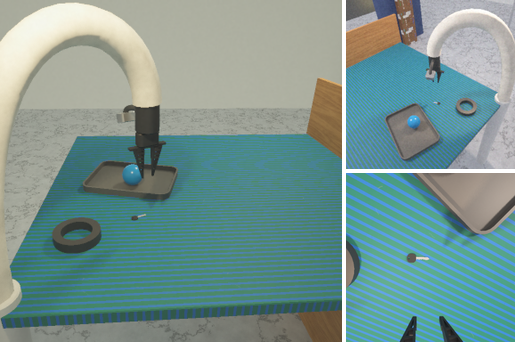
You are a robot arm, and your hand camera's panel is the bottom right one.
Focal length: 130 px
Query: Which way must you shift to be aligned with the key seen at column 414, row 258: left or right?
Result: Left.
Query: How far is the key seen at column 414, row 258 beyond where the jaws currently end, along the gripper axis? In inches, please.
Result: Approx. 5.3 inches.
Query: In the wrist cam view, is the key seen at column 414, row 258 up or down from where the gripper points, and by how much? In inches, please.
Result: Up: 1.4 inches.
